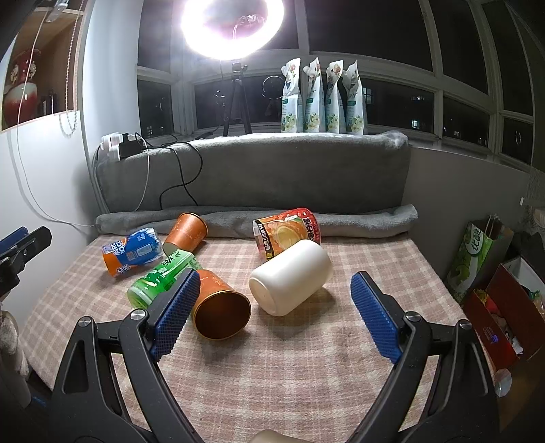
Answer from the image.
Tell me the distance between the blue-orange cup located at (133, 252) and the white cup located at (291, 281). 0.297 metres
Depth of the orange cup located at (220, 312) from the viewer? 0.253 metres
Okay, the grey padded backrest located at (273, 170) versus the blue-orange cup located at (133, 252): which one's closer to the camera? The blue-orange cup
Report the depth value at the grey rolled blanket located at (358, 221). 0.390 metres
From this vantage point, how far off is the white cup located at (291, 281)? 0.238 metres
